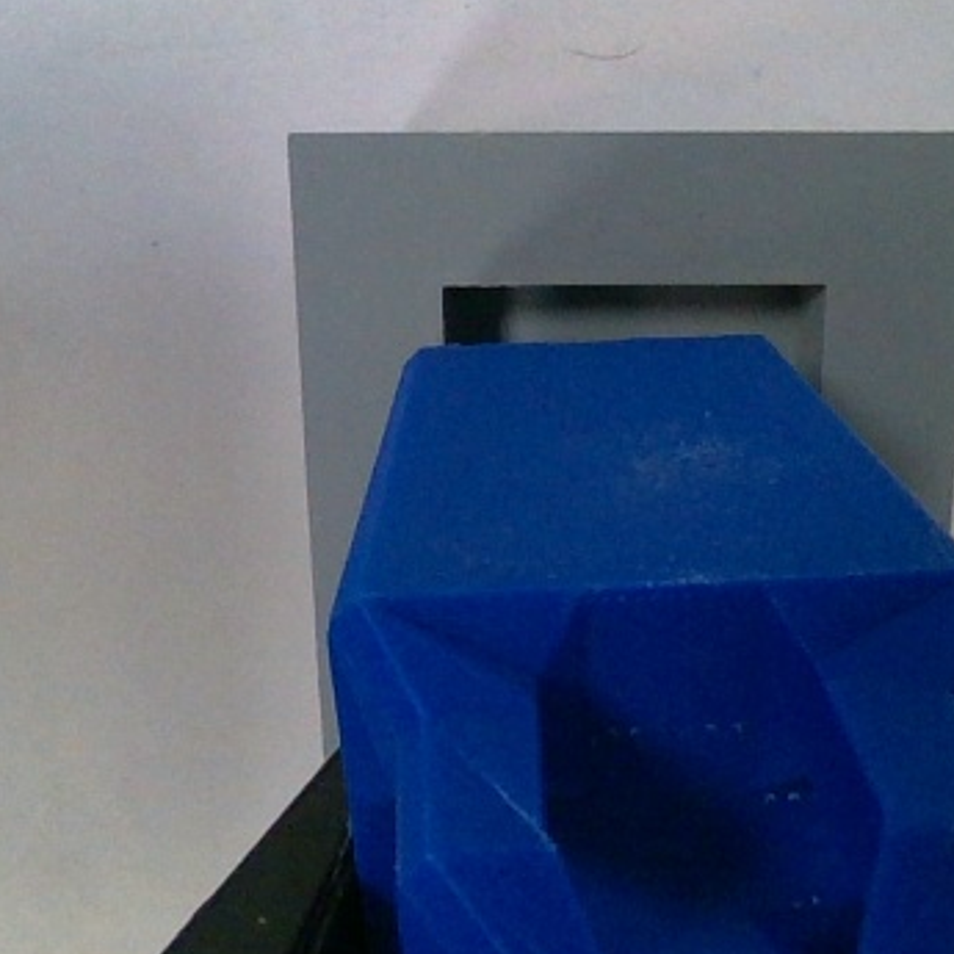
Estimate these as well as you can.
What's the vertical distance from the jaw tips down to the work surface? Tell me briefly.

The drop is 0.137 meters.

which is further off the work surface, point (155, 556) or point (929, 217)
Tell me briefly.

It's point (929, 217).

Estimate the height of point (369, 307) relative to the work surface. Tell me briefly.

It's 0.081 meters up.

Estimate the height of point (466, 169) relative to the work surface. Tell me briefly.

Its height is 0.084 meters.

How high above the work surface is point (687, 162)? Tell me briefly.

It's 0.084 meters up.

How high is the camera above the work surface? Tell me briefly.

It's 0.231 meters up.

